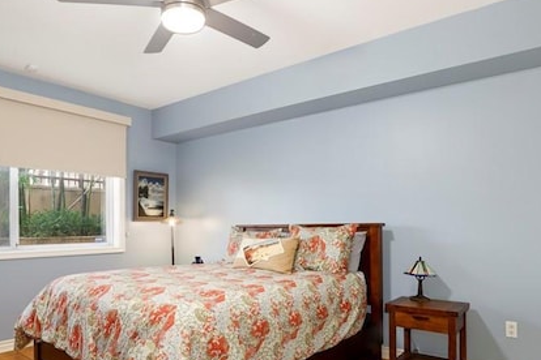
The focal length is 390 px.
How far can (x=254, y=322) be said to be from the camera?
1990 mm

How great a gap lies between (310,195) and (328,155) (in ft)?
1.39

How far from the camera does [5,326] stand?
3291 millimetres

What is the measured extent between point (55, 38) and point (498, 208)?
357cm

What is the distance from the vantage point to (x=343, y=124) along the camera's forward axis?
3.80 m

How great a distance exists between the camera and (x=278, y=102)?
3.74 m

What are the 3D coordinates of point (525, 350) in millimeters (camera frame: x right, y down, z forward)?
(1779, 1202, 2757)

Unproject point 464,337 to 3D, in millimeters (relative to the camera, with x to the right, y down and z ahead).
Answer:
(1427, 1172, 2888)

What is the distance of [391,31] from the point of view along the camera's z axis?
312cm

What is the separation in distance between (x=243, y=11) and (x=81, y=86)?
2.18m

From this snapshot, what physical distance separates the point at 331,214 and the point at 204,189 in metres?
1.79

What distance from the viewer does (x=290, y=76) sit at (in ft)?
12.1

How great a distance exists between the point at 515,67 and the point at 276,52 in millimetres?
1742

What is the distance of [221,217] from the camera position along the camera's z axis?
15.3 feet

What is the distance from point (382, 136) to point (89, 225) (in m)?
3.27

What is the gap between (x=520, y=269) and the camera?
112 inches

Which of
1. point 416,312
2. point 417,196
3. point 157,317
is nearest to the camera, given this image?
point 157,317

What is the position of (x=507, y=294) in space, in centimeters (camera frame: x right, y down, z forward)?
(170, 83, 287)

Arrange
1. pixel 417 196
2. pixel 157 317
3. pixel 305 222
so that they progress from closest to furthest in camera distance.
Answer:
1. pixel 157 317
2. pixel 417 196
3. pixel 305 222

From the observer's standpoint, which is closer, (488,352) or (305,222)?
(488,352)

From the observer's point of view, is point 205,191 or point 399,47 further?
point 205,191

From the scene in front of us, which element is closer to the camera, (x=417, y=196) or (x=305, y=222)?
(x=417, y=196)

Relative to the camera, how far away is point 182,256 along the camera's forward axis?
4.96 m
